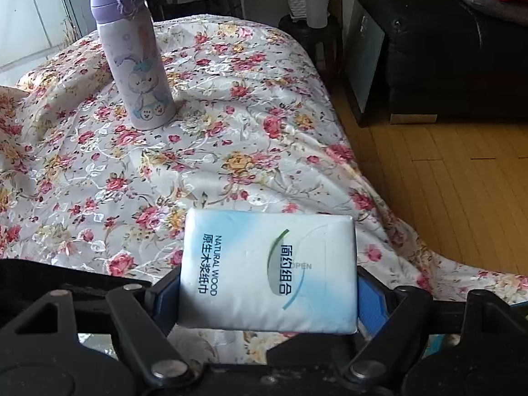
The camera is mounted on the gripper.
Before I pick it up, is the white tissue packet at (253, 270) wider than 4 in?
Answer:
No
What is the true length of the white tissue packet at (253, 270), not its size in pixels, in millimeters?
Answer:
I'd say 67 mm.
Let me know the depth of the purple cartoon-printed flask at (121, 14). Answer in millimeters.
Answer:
Its depth is about 282 mm.
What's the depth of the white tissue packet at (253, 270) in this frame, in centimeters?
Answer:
Somewhere near 12.4 cm.
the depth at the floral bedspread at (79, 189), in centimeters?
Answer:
Maybe 32.4 cm.
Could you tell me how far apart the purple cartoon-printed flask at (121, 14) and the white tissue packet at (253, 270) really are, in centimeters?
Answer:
Around 29.2 cm.
